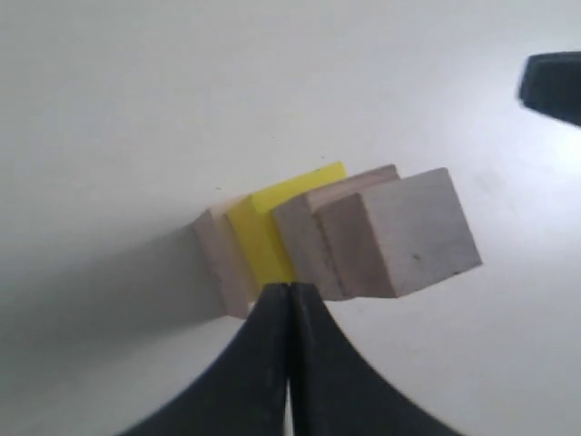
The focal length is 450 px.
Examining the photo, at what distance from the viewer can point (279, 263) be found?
9.21 inches

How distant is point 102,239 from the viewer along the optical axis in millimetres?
331

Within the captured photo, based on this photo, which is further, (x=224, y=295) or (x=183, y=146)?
(x=183, y=146)

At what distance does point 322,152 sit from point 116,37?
0.20 m

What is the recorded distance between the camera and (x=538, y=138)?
0.51m

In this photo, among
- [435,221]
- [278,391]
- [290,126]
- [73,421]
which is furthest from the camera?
[290,126]

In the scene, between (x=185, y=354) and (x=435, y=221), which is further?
(x=185, y=354)

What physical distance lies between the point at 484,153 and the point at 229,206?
0.32m

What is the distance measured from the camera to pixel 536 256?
0.48 meters

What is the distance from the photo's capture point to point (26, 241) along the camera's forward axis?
0.31 meters

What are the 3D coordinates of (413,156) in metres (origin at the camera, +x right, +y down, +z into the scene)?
(0.124, -0.041, 0.446)

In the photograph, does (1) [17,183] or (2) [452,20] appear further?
(2) [452,20]

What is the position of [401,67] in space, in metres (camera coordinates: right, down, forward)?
(0.116, -0.134, 0.461)

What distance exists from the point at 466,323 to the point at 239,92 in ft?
1.00

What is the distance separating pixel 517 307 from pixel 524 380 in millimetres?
69

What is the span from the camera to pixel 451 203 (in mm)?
165

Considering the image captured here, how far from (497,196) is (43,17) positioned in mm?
450

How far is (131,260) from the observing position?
1.101 ft

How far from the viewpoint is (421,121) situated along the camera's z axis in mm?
458

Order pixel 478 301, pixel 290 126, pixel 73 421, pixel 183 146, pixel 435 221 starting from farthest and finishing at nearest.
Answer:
pixel 478 301 → pixel 290 126 → pixel 183 146 → pixel 73 421 → pixel 435 221

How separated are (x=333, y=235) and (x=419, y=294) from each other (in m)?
0.27

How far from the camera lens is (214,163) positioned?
37.1cm

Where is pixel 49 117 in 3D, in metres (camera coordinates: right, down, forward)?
(-0.176, -0.059, 0.332)
